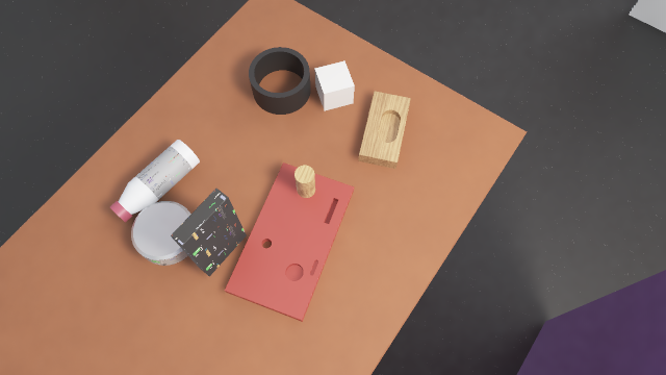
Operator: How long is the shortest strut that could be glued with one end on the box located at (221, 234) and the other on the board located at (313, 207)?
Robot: 0.7 cm
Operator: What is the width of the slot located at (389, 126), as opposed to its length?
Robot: 2.9 cm
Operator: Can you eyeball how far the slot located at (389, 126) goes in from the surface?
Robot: 1.1 cm
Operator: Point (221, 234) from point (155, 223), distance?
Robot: 11.3 cm
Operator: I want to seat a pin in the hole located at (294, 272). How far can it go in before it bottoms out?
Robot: 0.8 cm
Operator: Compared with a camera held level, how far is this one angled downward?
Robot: 67 degrees
